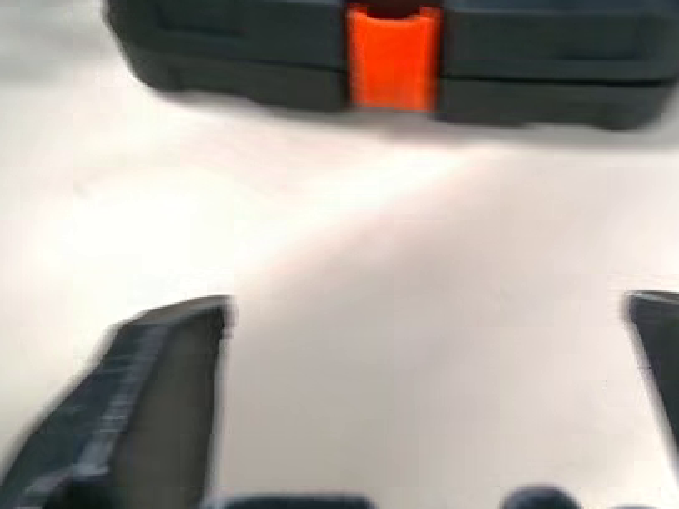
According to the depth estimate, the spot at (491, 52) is 23.0 centimeters from the camera.
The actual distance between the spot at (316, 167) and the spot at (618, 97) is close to 11.5 centimeters.
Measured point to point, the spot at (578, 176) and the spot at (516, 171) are 2.4 centimeters apart.
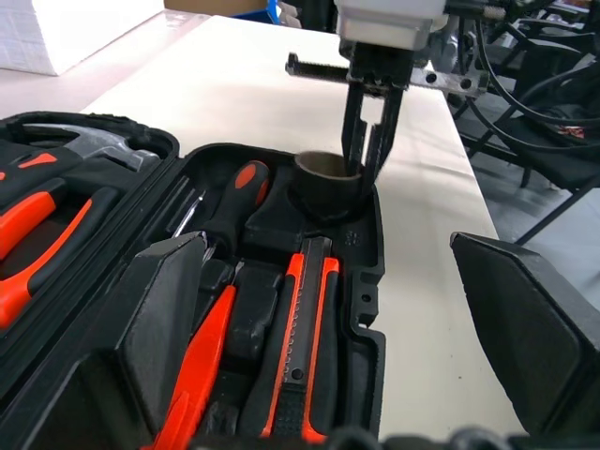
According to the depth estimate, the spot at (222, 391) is 16.1 centimeters from the camera.
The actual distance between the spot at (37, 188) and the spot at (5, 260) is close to 5.0 centimeters.
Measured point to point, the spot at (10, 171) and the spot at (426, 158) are 32.3 centimeters apart.
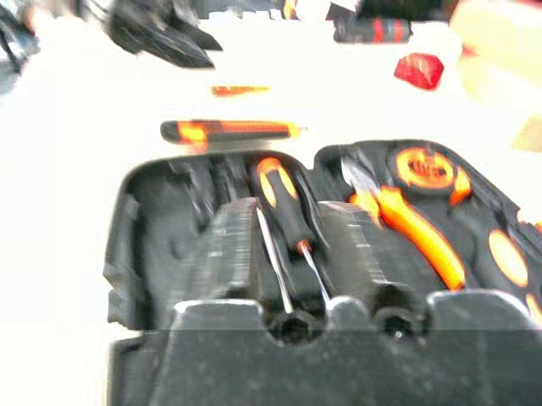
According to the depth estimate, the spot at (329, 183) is 25.6 centimeters from the camera.
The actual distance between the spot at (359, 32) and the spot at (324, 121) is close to 28.0 centimeters.
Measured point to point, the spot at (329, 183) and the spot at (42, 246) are 20.4 centimeters apart.
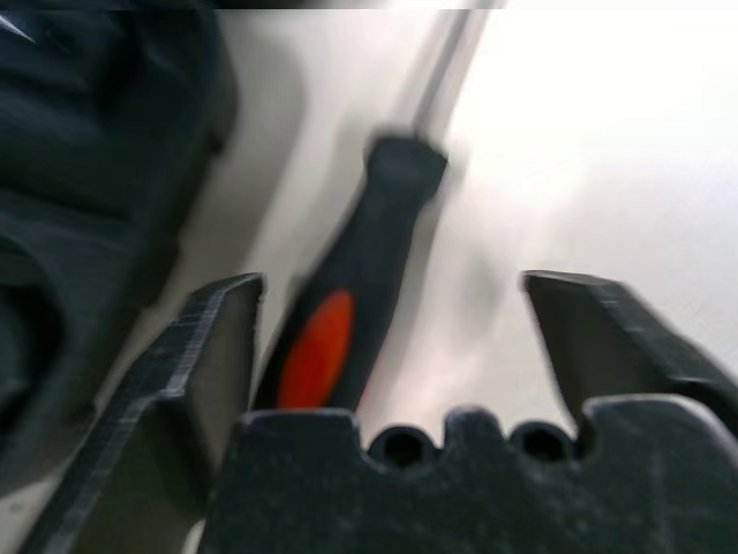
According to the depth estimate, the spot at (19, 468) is 9.4 centimeters from the camera.
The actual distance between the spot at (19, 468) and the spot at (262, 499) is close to 7.8 centimeters.
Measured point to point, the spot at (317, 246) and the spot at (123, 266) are 4.8 centimeters apart.
